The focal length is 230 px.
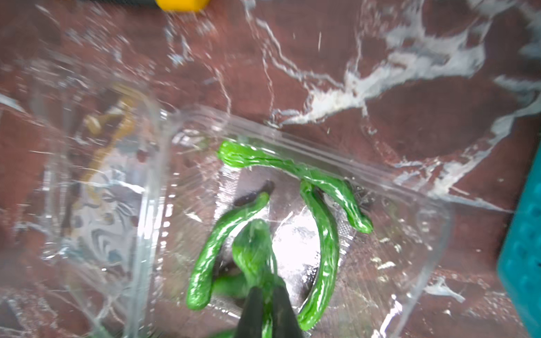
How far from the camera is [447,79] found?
132 mm

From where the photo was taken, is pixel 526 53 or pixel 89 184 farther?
pixel 89 184

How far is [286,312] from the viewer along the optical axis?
79 millimetres

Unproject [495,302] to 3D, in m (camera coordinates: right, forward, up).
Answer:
(0.147, 0.158, -0.081)

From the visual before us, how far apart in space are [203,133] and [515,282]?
0.20 metres

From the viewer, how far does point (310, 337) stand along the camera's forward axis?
19.0cm

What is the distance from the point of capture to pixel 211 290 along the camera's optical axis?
0.19 m

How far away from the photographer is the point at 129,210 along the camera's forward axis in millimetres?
190

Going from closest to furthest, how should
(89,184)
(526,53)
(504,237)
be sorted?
(526,53)
(504,237)
(89,184)

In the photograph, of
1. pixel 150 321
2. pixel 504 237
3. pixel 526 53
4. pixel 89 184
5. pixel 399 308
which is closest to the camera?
pixel 526 53

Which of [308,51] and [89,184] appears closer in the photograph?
[308,51]

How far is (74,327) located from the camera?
235mm

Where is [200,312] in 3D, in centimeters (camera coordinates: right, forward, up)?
(-6.1, 20.3, -11.5)

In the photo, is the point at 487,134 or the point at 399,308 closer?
the point at 487,134

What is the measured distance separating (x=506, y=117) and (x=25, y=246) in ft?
1.28

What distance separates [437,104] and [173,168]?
17.6 centimetres

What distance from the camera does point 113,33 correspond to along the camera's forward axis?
15.8 cm

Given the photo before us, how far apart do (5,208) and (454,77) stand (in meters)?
0.37

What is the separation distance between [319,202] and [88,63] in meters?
0.19

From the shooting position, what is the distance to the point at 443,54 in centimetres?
13.0

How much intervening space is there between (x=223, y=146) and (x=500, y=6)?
166 mm

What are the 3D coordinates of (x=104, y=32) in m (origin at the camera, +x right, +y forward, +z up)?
(-0.115, 0.158, 0.088)

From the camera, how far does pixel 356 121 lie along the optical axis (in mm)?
145
